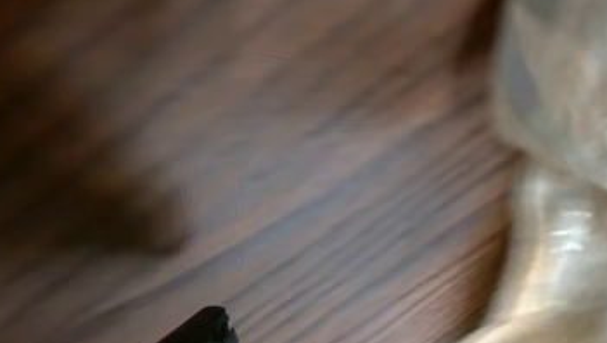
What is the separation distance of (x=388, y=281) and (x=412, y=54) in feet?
0.184

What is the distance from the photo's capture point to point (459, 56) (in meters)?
0.105

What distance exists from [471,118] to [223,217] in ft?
0.175

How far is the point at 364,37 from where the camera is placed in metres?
0.097

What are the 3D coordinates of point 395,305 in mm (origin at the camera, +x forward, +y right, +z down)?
(137, 23, 33)

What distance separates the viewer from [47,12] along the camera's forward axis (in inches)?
3.24

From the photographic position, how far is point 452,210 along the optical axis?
0.127 metres

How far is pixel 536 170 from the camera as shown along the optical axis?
0.411ft

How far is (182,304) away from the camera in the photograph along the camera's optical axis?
0.116 meters

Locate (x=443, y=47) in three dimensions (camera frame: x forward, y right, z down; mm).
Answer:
(104, 27, -24)

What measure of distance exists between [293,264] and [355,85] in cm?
4.0

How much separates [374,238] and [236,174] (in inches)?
1.42

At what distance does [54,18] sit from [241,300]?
6.4cm

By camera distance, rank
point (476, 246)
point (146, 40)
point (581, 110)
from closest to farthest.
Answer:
point (146, 40), point (581, 110), point (476, 246)

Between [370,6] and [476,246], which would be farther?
[476,246]

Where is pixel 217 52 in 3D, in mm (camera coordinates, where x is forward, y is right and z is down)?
(92, -13, -19)

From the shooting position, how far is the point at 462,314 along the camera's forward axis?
148 millimetres

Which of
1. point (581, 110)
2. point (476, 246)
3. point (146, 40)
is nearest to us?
point (146, 40)

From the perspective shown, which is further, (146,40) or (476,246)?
(476,246)

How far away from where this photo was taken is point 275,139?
0.103 meters

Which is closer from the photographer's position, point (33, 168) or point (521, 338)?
point (33, 168)

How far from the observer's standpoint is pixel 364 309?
0.440 ft

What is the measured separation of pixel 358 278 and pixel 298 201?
28mm
